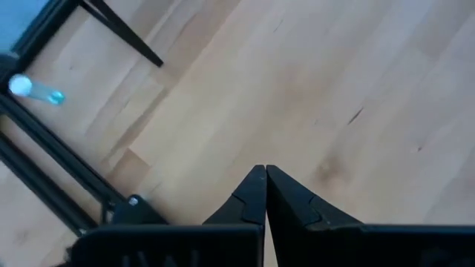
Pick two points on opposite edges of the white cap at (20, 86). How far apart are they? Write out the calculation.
Physical size ≈ 3.1 cm
Opposite edges: (20, 74), (20, 96)
Size in pixels = 96 − 74 = 22 px
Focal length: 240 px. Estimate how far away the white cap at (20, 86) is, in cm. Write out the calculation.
Distance from the camera = focal length × physical size / size in pixels = 240 × 3.1 / 22 = 33.8 cm
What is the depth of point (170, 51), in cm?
37.8
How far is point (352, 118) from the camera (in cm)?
32.6
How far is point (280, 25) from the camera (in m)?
0.359
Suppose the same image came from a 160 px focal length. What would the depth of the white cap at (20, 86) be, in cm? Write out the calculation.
Distance from the camera = focal length × physical size / size in pixels = 160 × 3.1 / 22 = 22.5 cm
